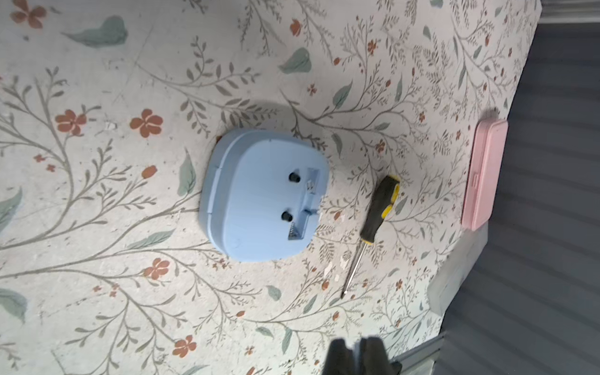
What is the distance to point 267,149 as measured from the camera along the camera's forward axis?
223 millimetres

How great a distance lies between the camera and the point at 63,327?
21.8 centimetres

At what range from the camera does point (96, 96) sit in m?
0.192

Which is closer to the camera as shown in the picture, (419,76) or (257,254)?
(257,254)

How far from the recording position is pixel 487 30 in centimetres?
45.0

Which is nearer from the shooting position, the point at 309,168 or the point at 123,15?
the point at 123,15

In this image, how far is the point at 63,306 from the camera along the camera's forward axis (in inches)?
8.44

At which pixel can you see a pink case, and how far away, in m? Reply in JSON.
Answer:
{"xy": [484, 173], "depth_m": 0.527}

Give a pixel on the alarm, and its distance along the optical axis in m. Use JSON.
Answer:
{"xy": [262, 195], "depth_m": 0.231}

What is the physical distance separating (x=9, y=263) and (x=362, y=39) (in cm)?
29.0

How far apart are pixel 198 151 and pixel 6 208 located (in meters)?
0.097

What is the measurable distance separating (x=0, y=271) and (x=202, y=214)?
0.099 meters

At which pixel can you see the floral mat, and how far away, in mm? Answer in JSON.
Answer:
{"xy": [47, 39], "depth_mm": 175}

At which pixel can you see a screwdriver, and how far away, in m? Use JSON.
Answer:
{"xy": [378, 206], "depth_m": 0.366}

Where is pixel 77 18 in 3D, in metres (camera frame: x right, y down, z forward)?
(-0.110, -0.081, 0.178)

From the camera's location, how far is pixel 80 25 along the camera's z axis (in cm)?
18.0

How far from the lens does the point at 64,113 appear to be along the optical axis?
7.38 inches

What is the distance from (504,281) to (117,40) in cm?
73.0

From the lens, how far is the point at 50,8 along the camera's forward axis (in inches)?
6.77

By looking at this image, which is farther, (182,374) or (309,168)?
(182,374)

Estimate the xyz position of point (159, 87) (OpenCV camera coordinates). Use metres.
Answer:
(-0.084, -0.058, 0.209)
